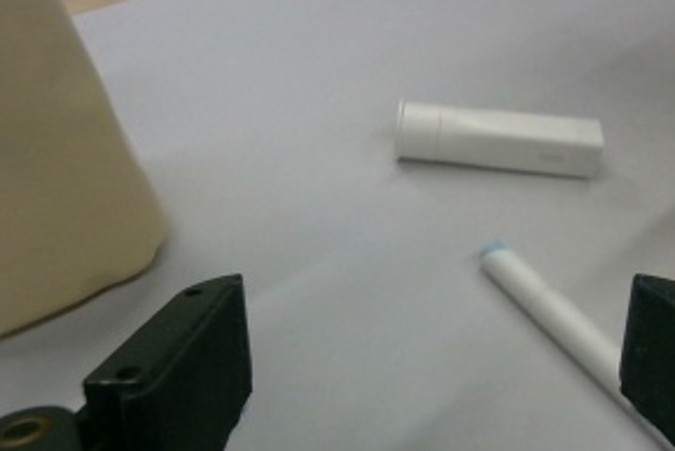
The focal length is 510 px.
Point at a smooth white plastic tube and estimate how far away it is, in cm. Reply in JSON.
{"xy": [475, 136], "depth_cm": 21.8}
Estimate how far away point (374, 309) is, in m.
0.184
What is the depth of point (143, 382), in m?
0.064
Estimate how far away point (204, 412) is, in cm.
7.8
